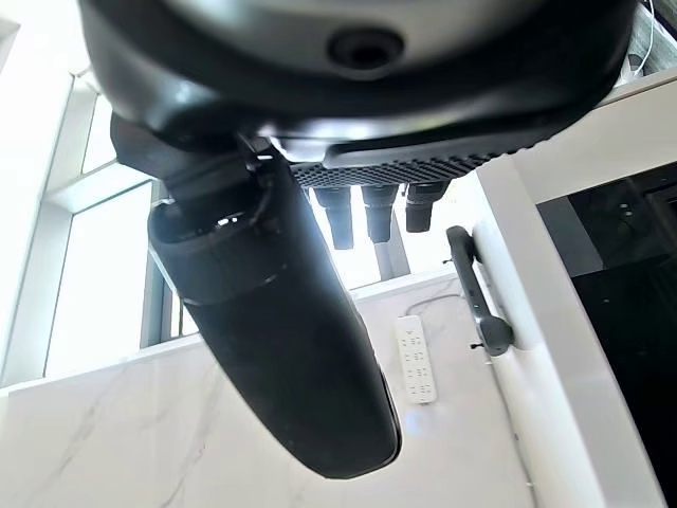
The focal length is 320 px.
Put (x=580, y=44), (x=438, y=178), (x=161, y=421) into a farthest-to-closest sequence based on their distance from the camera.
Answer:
(x=161, y=421), (x=438, y=178), (x=580, y=44)

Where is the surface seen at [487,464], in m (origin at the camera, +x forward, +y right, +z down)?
(0.681, 0.320, 0.421)

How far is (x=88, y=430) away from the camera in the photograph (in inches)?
43.10

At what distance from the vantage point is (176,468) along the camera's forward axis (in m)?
0.933

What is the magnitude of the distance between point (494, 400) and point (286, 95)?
822 mm

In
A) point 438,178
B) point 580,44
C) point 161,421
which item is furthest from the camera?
point 161,421

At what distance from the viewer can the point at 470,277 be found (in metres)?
0.437

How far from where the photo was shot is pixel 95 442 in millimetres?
1065

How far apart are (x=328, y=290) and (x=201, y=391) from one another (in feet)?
3.538

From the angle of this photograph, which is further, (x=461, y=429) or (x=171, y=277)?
(x=461, y=429)

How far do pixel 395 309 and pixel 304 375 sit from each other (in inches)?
32.18

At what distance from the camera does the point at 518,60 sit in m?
0.043

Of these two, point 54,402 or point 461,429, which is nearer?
point 461,429

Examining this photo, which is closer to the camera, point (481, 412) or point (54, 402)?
point (481, 412)

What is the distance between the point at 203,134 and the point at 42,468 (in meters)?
1.650

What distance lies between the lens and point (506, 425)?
0.690m

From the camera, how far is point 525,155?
0.346 m

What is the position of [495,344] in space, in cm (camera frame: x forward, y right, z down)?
(39.9, 19.8, 9.7)

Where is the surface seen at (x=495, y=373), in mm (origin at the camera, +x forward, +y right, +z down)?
(727, 361, 242)

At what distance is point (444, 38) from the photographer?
0.041 meters

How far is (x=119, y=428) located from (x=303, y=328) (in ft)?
4.346

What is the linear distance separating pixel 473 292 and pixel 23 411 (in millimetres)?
1717

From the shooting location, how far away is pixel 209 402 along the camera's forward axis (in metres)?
0.961
